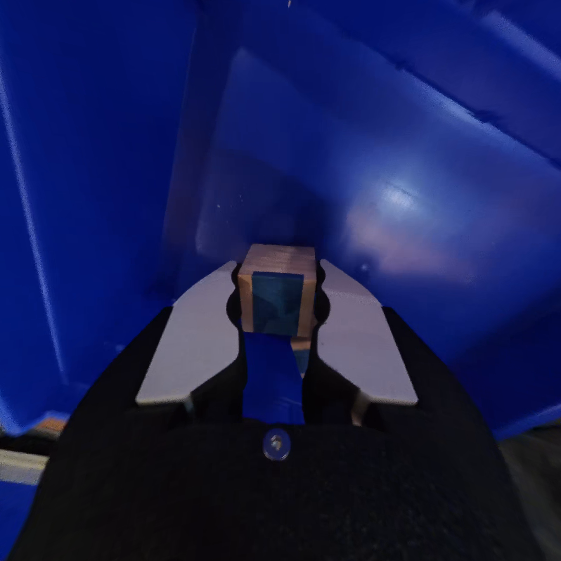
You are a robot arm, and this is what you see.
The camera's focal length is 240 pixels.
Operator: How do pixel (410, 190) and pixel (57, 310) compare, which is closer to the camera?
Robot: Pixel (57, 310), it seems.
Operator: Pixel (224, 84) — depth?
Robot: Looks like 110 mm.
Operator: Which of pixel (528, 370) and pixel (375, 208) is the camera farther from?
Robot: Pixel (528, 370) is deeper.
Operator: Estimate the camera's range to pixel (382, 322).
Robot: It's about 85 mm away.
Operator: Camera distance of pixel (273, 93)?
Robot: I'd say 110 mm.
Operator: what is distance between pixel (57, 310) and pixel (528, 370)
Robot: It's about 278 mm.
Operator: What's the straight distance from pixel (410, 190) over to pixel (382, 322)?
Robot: 85 mm
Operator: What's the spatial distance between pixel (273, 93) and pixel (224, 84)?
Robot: About 23 mm, straight-line.
